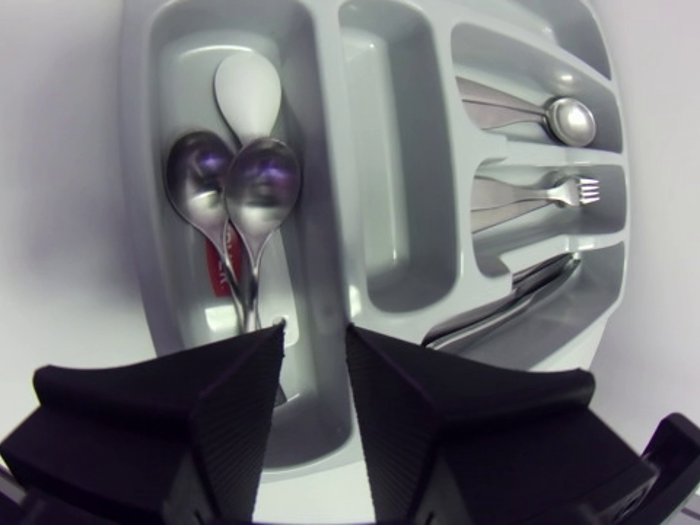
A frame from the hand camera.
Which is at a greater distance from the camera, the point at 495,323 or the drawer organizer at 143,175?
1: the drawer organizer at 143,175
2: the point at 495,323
2
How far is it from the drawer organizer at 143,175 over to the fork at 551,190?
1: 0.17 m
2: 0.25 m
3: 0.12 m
2
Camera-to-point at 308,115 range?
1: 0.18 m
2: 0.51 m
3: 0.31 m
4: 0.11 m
4
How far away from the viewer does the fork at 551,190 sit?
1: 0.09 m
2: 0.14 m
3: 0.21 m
3
